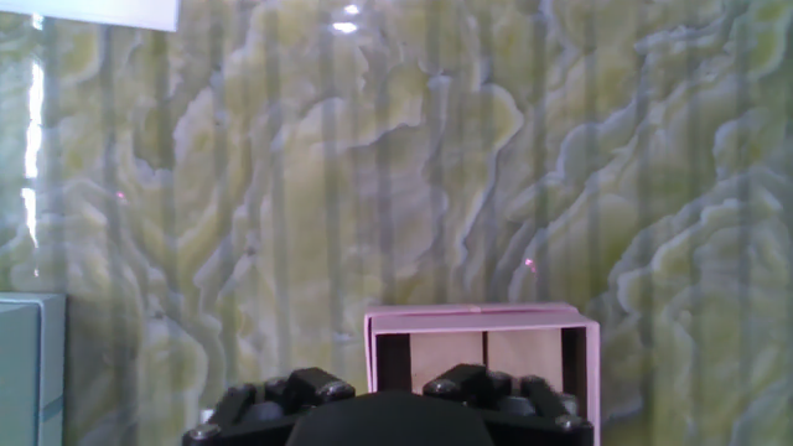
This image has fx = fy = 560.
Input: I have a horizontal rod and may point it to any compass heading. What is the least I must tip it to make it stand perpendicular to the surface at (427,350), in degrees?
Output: 85
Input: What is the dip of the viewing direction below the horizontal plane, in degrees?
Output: 86
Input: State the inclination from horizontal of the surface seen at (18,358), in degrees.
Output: 88
